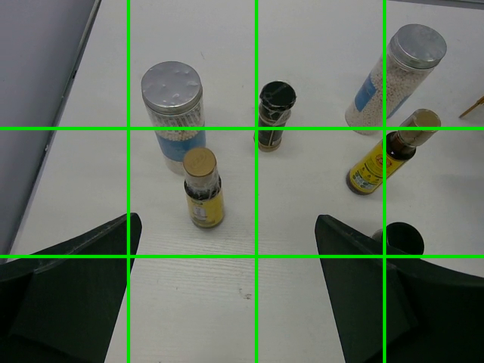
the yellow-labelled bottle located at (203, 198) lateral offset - left: 29 millimeters
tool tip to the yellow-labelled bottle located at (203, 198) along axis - 90 millimeters
